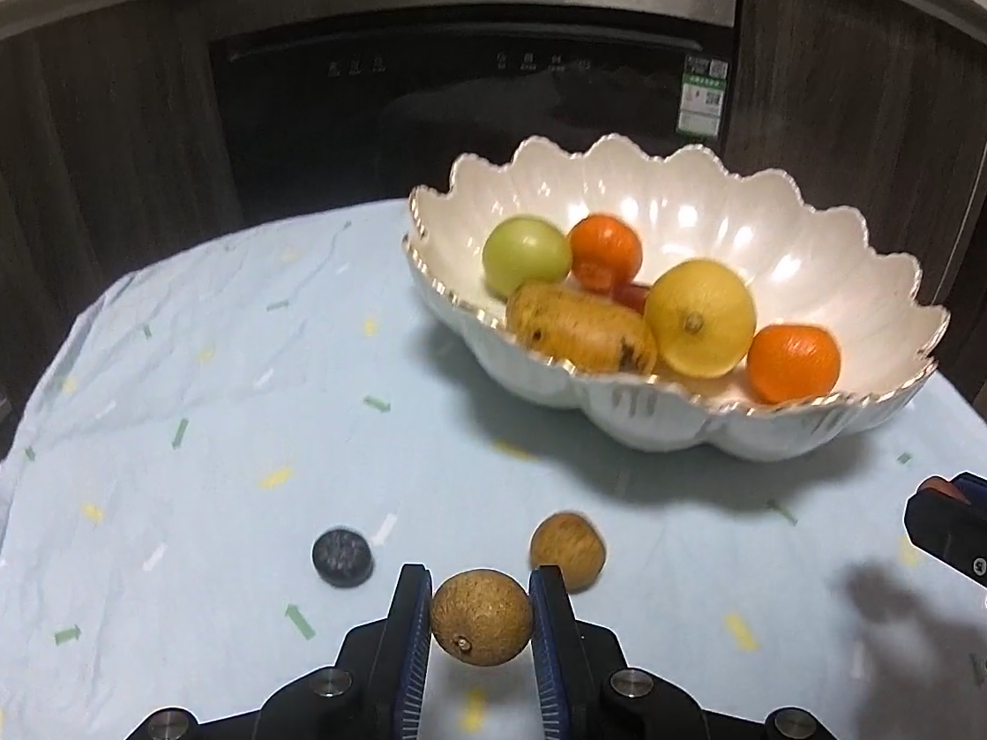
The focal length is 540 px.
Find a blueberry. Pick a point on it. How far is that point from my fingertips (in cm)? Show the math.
Where the fingertips would meet: at (477, 586), depth ≈ 13.1 cm
Blueberry: at (341, 554), depth ≈ 18.1 cm
Ahead = object depth - fingertip depth = 18.1 - 13.1 = 5.0 cm
Right of the fingertips ≈ -4.7 cm
Down from the fingertips ≈ 0.3 cm
Total distance = √(ahead² + right² + down²) = √(5.0² + (-4.7)² + 0.3²) = 6.9 cm
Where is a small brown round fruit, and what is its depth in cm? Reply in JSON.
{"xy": [483, 622], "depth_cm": 10.2}
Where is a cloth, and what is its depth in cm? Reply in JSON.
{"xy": [263, 391], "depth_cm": 25.5}
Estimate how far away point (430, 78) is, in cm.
46.8
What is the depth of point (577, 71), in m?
0.432
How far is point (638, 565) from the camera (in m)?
0.188
